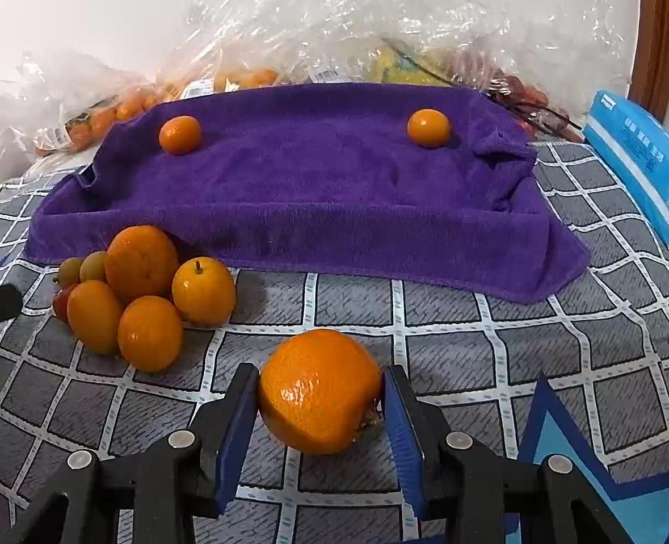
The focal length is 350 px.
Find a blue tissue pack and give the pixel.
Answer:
(653, 176)

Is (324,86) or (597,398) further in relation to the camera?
(324,86)

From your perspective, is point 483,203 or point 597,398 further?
point 483,203

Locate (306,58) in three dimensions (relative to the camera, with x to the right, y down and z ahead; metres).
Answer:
(-0.029, -0.238, 0.339)

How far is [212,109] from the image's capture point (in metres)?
0.312

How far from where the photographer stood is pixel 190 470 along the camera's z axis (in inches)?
2.58

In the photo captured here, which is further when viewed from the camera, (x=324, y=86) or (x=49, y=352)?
(x=324, y=86)

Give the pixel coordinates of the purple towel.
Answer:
(314, 194)

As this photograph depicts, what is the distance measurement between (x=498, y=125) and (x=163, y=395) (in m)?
0.293

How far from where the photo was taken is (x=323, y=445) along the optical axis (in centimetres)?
9.5

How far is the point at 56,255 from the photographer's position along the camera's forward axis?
7.65 inches

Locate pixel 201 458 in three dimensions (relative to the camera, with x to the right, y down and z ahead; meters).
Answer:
(-0.030, 0.043, 0.068)

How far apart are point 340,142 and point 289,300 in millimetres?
161

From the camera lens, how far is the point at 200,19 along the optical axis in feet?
1.050

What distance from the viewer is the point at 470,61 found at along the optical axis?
283mm

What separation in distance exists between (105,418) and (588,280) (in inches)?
10.13

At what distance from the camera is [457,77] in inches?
11.73

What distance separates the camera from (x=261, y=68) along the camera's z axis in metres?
0.361

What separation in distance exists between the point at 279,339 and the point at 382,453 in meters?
0.068
